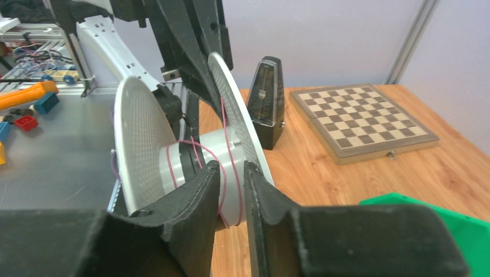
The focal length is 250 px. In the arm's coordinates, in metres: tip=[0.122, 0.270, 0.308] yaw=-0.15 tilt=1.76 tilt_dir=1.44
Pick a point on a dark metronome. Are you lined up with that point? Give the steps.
Dark metronome: at (267, 101)
Going straight down, the gripper lands at: (231, 203)
Offset right in the image ≈ 0.065 m
Offset up in the image ≈ 0.363 m
Image right, in the arm's axes = (cos(yaw), sin(yaw)) = (cos(-0.15), sin(-0.15)) = (0.989, -0.149)
Image up, in the arm's axes = (-sin(yaw), cos(yaw)) = (0.149, 0.989)
Move = offset right × image right + offset up × image up = 0.065 × (0.989, -0.149) + 0.363 × (0.149, 0.989) = (0.118, 0.349) m
Goal = tip + move = (0.122, 0.270) + (0.118, 0.349) = (0.240, 0.619) m
Length of the move = √(0.118² + 0.349²) = 0.368 m
Lined up (within 0.02 m)? 0.368 ≥ 0.02, so no
